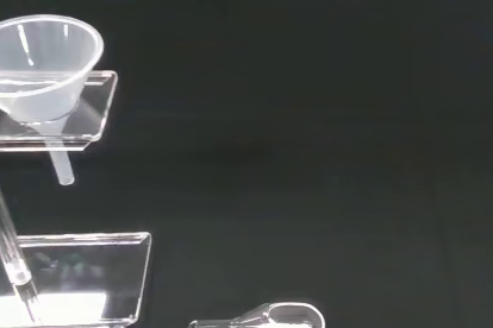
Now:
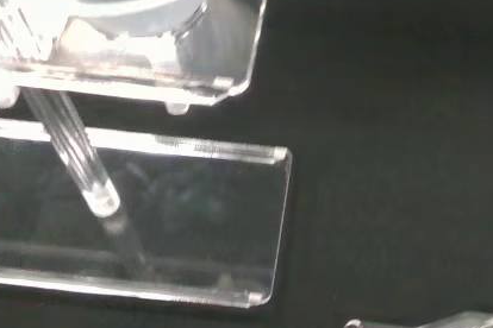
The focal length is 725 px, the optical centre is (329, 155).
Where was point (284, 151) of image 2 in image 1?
[145, 234]
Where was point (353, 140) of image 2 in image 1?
[193, 223]
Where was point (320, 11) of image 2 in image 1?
[170, 151]
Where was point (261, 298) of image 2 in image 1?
[130, 322]
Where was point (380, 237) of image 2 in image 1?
[212, 276]
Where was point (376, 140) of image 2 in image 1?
[209, 221]
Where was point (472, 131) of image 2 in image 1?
[273, 209]
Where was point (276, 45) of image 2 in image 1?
[139, 174]
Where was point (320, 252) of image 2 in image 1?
[171, 290]
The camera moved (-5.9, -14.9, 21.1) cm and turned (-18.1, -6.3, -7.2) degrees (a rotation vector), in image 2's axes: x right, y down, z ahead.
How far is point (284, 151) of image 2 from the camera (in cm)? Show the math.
Match in image 1: (145, 234)
Lens distortion: small
Without the rotation = (145, 234) rotated by (18.1, 6.3, 7.2) degrees = (232, -15)
Shift in y = -15 - 151 = -166 px
Pixels from centre = -15 - 155 = -170 px
Depth = (focal length * move down - pixels from centre * move ahead) / shift = (725 * (-14.9) - (-170) * 21.1) / (-166) = (-10802.5 - (-3587)) / (-166) = -7215.5 / (-166) = 43.5 cm
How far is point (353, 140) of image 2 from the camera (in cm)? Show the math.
Match in image 1: (193, 223)
Lens distortion: small
Without the rotation = (193, 223) rotated by (18.1, 6.3, 7.2) degrees = (279, -21)
Shift in y = -21 - 140 = -161 px
Pixels from centre = -21 - 155 = -176 px
Depth = (focal length * move down - pixels from centre * move ahead) / shift = (725 * (-14.9) - (-176) * 21.1) / (-161) = (-10802.5 - (-3713.6)) / (-161) = -7088.9 / (-161) = 44.0 cm
